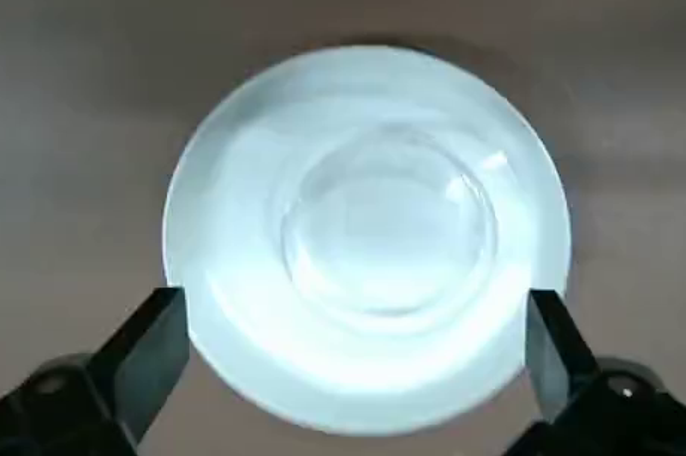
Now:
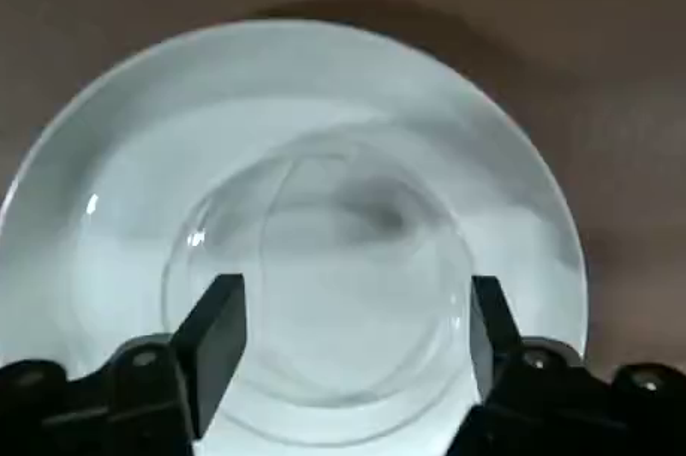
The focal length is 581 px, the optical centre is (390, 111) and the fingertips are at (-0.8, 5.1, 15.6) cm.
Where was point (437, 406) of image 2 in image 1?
[462, 314]
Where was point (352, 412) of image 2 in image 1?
[399, 319]
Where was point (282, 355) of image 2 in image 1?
[351, 278]
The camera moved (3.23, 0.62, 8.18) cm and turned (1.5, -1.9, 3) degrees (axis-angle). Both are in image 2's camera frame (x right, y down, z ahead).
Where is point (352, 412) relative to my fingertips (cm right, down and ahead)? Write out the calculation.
Match in image 1: (399, 319)
Lens distortion: small
Without the rotation = (399, 319) rotated by (-1.5, 1.9, -3) degrees = (430, 335)
Disparity in x = 430 - 352 = 78 px
Pixels from centre = 430 - 390 = 40 px
Depth = (focal length · move right - pixels from centre · move ahead) / disparity = (581 · 3.23 - 40 · 8.18) / 78 = (1876.63 - 327.2) / 78 = 1549.43 / 78 = 19.9 cm
Right of the camera = (x - centre x) · depth / focal length = (352 - 390) · 19.9 / 581 = -1.3 cm
Down from the camera = (y - centre y) · depth / focal length = (412 - 111) · 19.9 / 581 = 10.3 cm
Offset = (right, down, depth) - fingertips = (-1.3, 10.3, 19.9) - (-0.8, 5.1, 15.6) = (-0.5, 5.2, 4.3) cm
Is that point where the fingertips would close? no
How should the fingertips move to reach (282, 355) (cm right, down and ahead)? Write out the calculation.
Match in image 1: (351, 278)
Lens distortion: small
Without the rotation = (351, 278) rotated by (-1.5, 1.9, -3) degrees = (379, 296)
Disparity in x = 379 - 282 = 97 px
Pixels from centre = 379 - 390 = -11 px
Depth = (focal length · move right - pixels from centre · move ahead) / disparity = (581 · 3.23 - (-11) · 8.18) / 97 = (1876.63 - (-89.98)) / 97 = 1966.61 / 97 = 20.3 cm
Right of the camera = (x - centre x) · depth / focal length = (282 - 390) · 20.3 / 581 = -3.8 cm
Down from the camera = (y - centre y) · depth / focal length = (355 - 111) · 20.3 / 581 = 8.5 cm
Offset = (right, down, depth) - fingertips = (-3.8, 8.5, 20.3) - (-0.8, 5.1, 15.6) = (-3.0, 3.4, 4.7) cm
Is that point where the fingertips would close? no
